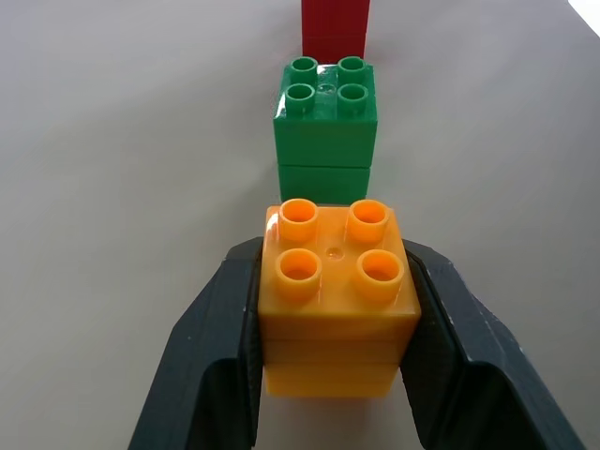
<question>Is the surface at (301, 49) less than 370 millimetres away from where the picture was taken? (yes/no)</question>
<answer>yes</answer>
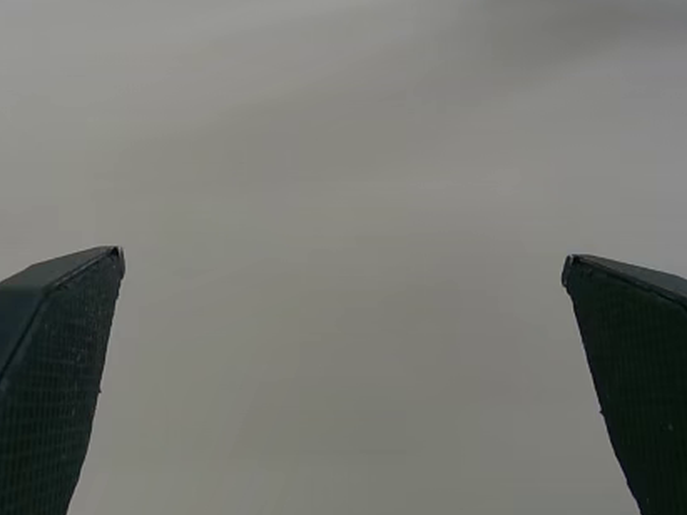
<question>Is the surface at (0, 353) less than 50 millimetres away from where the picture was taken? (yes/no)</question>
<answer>no</answer>
